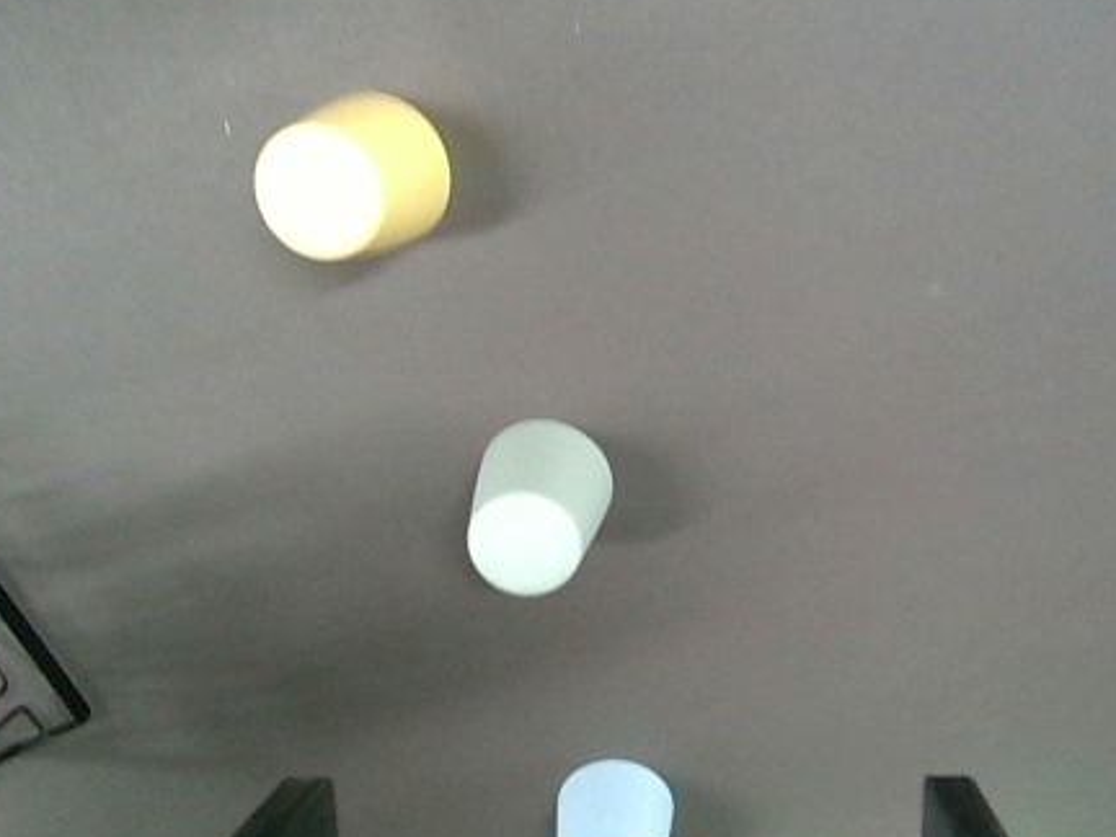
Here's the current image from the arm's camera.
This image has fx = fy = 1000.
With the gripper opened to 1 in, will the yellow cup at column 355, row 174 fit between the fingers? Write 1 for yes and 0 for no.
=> 0
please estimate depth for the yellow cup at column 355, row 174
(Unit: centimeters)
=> approximately 42.8 cm
